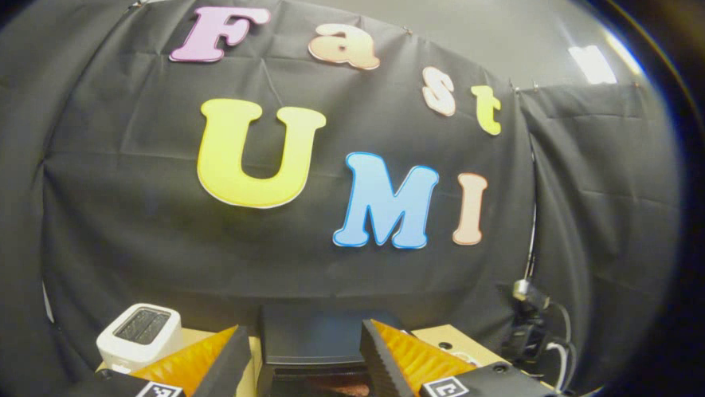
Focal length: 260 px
Find the depth of the black electric oven at (x=314, y=340). [inches] Round it. Answer in JSON. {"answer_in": 17}
In this picture, how far from the camera is the white toaster at (x=139, y=330), in inches? Round it. Answer in JSON. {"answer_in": 12}
Is the point at (x=115, y=286) nearer to the point the photo was taken from than the point at (x=304, y=363)? Answer in JSON. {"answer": false}
Compare the point at (x=132, y=296) with the point at (x=417, y=42): which one is closer to the camera? Answer in JSON. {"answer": "point at (x=132, y=296)"}
In this picture, how far from the camera is the point at (x=130, y=145), in inches? Round it. Answer in JSON. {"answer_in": 20}
how far away is the point at (x=266, y=264) from the camera in this shot
[inches] Round it. Answer in JSON. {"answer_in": 26}
How far from the camera would you say the point at (x=343, y=37) is, in inches? Round it. Answer in JSON. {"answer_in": 30}
How far is the white toaster at (x=139, y=330) away from the black electric oven at (x=314, y=340), in inches? Round it. Answer in JSON. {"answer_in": 14}
